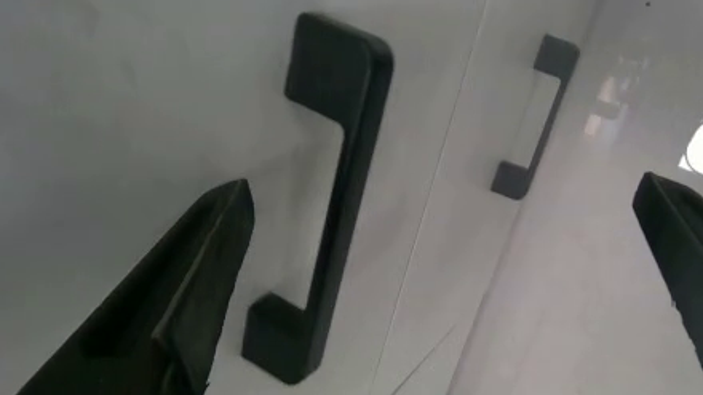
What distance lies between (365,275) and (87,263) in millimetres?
137

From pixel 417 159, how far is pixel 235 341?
0.364 feet

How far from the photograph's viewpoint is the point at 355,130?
0.440ft

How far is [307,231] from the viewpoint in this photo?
0.599 feet

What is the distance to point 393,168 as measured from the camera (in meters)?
0.218

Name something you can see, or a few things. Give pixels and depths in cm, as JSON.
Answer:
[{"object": "black drawer handle", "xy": [347, 199], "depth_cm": 14.5}]

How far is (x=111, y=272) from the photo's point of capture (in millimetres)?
122

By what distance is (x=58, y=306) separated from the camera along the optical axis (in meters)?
0.115

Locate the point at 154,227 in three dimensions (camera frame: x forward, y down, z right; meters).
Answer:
(0.127, 0.007, -0.045)

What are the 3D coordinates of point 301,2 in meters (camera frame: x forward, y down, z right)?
(0.138, -0.050, -0.012)

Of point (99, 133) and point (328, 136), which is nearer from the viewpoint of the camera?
point (99, 133)

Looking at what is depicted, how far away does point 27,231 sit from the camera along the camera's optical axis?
104 millimetres

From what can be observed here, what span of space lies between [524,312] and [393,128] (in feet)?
1.169

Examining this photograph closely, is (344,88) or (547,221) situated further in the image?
(547,221)

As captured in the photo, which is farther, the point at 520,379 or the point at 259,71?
the point at 520,379

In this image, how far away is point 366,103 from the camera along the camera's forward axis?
0.131m

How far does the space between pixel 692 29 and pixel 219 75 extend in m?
0.397

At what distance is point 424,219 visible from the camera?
0.889 feet
